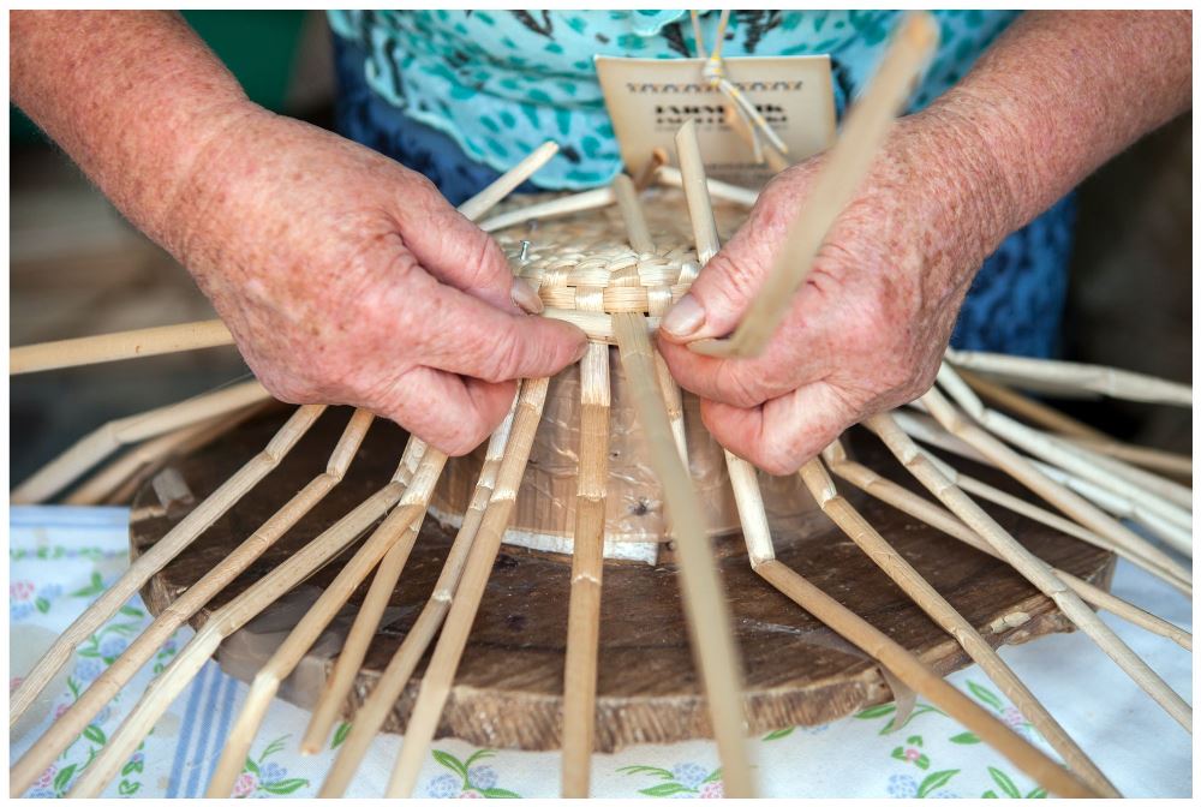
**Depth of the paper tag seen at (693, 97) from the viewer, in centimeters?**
75.1 cm

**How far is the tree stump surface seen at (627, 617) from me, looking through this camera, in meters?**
0.635 m

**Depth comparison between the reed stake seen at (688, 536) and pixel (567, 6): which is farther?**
Pixel (567, 6)

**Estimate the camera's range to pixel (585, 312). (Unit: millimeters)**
651 mm

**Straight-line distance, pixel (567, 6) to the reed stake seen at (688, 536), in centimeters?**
29.8 cm

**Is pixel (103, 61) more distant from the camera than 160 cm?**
No

